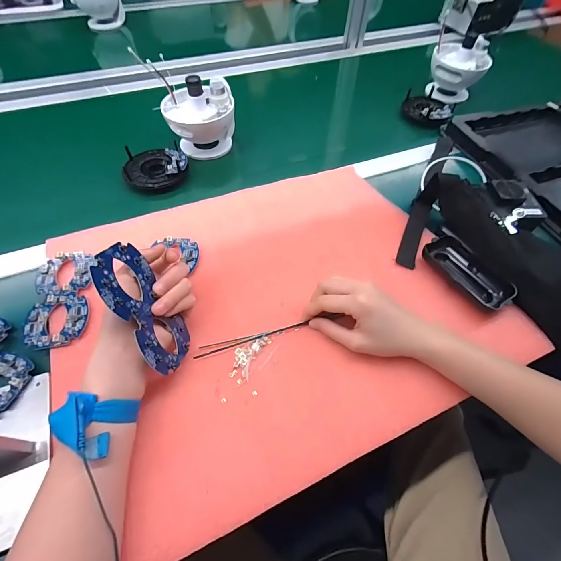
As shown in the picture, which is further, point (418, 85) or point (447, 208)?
point (418, 85)

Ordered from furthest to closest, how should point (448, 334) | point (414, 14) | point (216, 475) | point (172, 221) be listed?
point (414, 14) > point (172, 221) > point (448, 334) > point (216, 475)

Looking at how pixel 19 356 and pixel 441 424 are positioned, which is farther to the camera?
pixel 441 424

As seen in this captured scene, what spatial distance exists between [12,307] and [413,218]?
1.759 feet

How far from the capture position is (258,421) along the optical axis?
30.2cm

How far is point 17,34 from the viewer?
95.9cm

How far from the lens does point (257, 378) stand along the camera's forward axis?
1.054ft

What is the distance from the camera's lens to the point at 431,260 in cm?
39.3

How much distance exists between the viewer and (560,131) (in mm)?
634

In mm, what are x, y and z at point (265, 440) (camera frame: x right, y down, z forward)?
(-15, 155, 295)

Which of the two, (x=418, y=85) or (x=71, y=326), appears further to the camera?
(x=418, y=85)

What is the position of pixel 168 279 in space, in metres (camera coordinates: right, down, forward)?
(-0.114, -0.001, 0.309)

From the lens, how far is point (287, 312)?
36.8 cm

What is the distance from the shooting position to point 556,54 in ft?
2.793

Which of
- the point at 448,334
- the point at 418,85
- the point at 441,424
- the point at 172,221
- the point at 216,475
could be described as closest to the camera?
the point at 216,475

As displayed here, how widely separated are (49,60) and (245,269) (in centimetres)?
120.5

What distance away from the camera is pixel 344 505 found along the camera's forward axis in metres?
0.615

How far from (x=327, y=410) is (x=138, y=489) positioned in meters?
0.181

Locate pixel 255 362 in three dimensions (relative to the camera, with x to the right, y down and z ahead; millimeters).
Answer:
(-27, 89, 330)

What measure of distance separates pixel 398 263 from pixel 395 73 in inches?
30.16

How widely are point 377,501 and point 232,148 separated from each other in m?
0.737

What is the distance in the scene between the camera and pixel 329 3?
112.5 centimetres

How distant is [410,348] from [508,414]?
105mm
